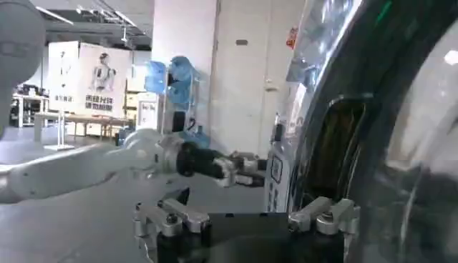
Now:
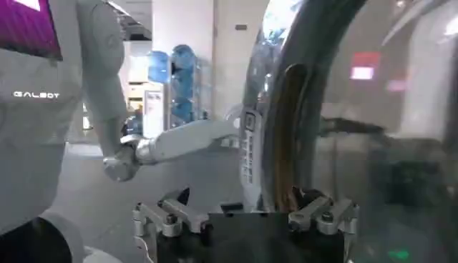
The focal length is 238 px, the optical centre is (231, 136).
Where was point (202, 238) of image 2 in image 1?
on the gripper
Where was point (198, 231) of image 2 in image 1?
on the gripper
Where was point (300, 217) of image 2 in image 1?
on the gripper
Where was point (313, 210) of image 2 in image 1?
on the gripper
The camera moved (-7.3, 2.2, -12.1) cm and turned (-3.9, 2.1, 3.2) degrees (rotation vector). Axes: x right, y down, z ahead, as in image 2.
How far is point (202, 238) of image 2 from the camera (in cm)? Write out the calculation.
Same point in image 1: it moves with the camera, so can't triangulate
Estimated depth ≈ 12.6 cm
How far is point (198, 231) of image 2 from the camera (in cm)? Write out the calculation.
Same point in image 1: it moves with the camera, so can't triangulate
Estimated depth ≈ 12.6 cm
